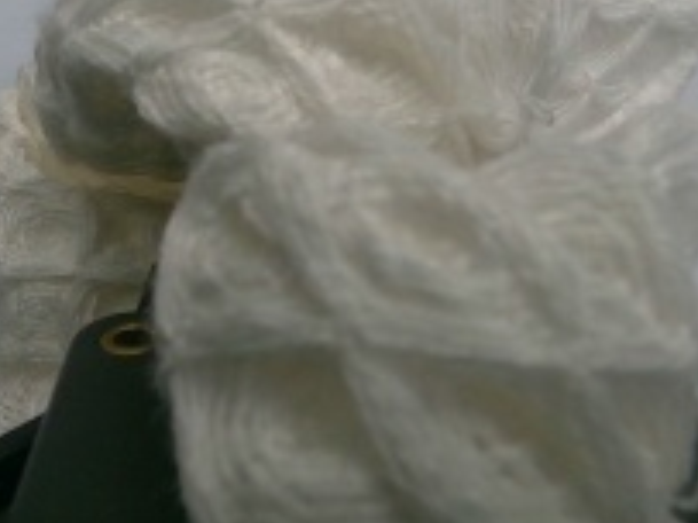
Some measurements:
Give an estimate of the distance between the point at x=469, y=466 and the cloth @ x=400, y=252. About 1.7 cm.
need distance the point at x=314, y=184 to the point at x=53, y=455 About 3.3 cm.
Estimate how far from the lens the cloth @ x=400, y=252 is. About 6.0 cm.
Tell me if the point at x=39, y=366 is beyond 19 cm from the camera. No.
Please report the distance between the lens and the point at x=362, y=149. About 6.3 cm.
